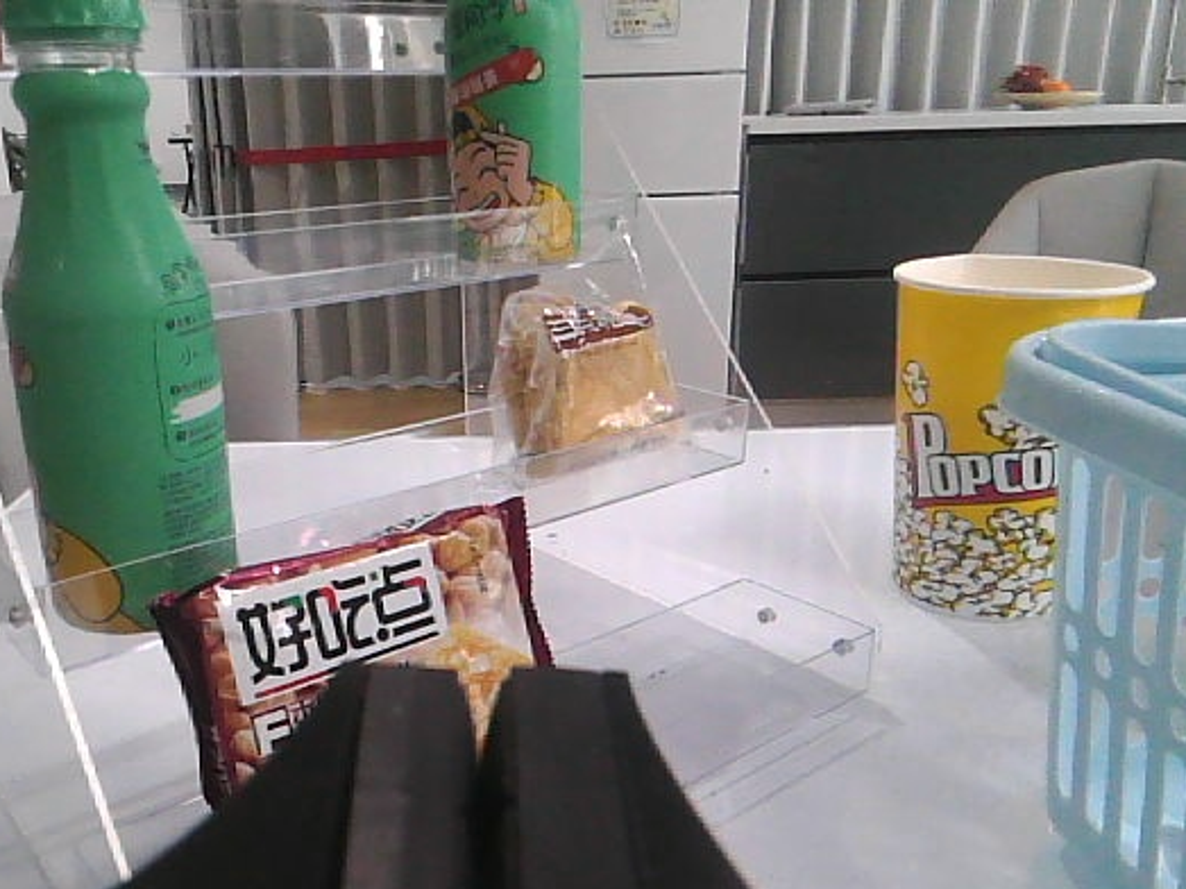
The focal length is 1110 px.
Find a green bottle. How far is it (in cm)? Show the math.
Location: (107, 295)
Endpoints: (8, 325), (208, 296)
Apparent size = √((208 − 8)² + (325 − 296)²) = 202 px
Physical size ≈ 6.2 cm
Depth = focal length × physical size / apparent size = 1110 × 6.2 / 202 = 34.1 cm
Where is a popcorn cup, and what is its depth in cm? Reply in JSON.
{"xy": [973, 534], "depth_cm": 57.8}
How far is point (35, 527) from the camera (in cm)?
38.9
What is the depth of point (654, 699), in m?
0.525
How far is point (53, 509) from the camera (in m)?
0.369
